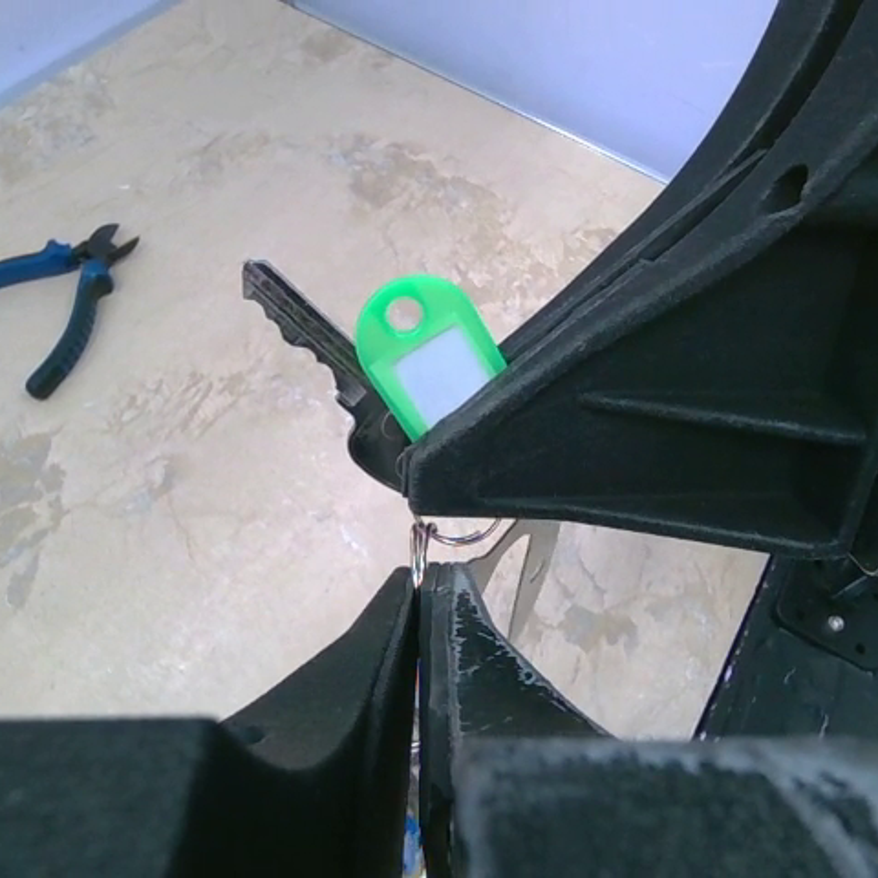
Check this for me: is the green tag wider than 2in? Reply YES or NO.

NO

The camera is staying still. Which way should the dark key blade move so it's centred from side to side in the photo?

right

